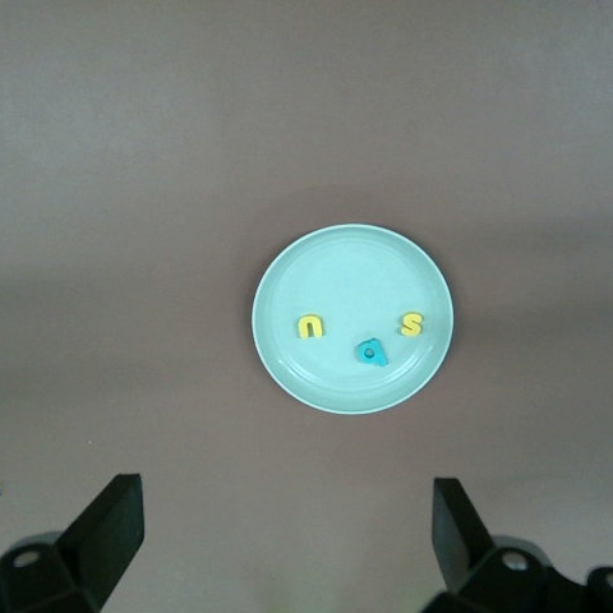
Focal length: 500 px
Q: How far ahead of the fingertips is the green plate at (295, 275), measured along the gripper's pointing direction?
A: 340mm
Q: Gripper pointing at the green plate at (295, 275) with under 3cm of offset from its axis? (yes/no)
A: no
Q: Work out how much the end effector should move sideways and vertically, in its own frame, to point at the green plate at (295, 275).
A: 15mm left, 54mm up
